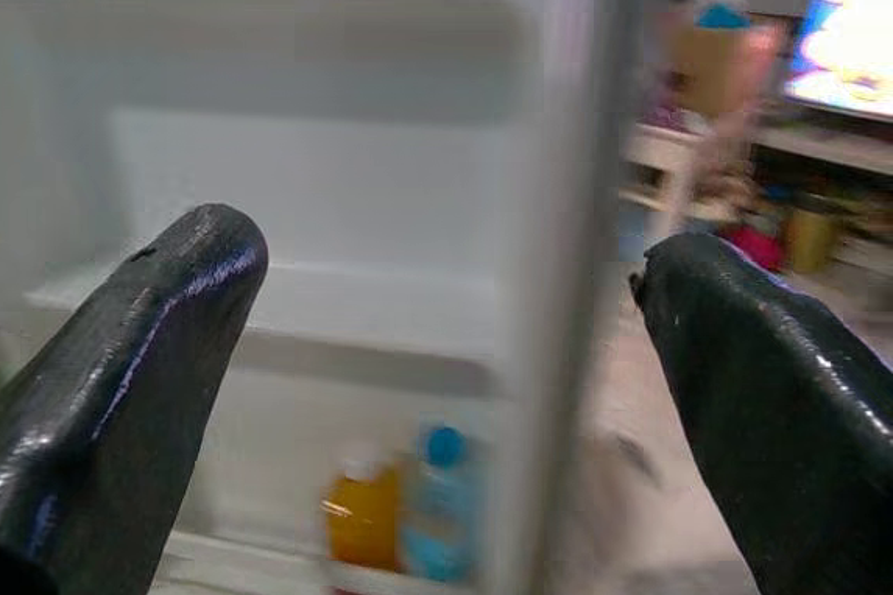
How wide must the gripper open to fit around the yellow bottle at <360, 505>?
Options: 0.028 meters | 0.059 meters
0.059 meters
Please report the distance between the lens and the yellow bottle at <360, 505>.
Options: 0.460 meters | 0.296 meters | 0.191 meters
0.460 meters
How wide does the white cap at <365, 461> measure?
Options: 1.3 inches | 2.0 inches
1.3 inches
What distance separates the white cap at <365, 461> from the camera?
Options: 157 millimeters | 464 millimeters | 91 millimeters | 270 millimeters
464 millimeters
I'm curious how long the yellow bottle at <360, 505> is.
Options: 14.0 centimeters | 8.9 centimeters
8.9 centimeters
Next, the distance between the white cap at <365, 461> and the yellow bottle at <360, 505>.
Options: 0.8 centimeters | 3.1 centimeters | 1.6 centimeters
3.1 centimeters
